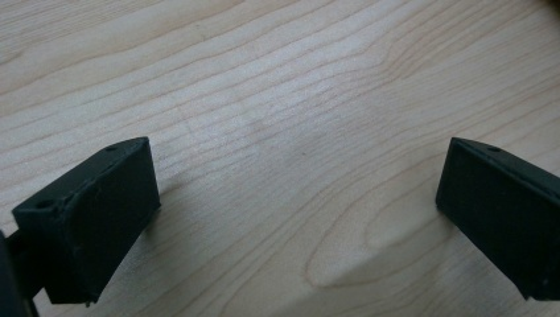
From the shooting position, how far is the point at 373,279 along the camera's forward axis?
0.086 m

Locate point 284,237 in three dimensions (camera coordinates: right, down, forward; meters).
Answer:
(0.001, 0.025, 0.090)

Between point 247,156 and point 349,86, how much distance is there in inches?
1.91

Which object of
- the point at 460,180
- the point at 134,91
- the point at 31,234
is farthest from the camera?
the point at 134,91

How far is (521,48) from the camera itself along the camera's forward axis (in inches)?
4.74

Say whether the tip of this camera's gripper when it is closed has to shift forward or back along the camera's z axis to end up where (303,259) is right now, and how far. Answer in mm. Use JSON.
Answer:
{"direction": "back", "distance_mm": 20}

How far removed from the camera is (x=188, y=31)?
0.120m

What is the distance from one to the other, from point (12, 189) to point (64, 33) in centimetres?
6.7

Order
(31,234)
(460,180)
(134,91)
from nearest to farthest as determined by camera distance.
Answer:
(31,234), (460,180), (134,91)

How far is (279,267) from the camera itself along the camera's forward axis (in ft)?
0.284

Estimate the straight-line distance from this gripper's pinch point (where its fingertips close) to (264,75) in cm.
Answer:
3.0

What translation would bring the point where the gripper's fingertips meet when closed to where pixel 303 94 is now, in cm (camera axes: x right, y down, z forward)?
(0.4, -2.0, 0.2)

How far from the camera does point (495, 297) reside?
3.31 inches

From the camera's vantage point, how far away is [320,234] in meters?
0.090

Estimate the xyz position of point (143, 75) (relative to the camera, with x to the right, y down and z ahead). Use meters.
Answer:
(-0.054, -0.032, 0.112)

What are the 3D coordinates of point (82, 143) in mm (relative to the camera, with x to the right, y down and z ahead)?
(-70, -5, 101)

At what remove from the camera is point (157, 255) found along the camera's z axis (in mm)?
88

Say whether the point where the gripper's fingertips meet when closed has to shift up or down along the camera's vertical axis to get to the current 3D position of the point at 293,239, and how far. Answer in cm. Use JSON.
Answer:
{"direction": "down", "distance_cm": 3.0}

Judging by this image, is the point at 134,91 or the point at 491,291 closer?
the point at 491,291

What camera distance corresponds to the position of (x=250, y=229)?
0.091m

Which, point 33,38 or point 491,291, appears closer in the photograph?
point 491,291

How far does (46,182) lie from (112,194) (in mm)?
49

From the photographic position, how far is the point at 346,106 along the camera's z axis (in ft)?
0.355

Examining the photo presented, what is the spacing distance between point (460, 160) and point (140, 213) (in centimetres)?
8.6

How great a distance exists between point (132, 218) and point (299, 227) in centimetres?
4.8

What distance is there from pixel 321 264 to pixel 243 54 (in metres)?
0.085

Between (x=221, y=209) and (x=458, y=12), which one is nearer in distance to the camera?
(x=221, y=209)
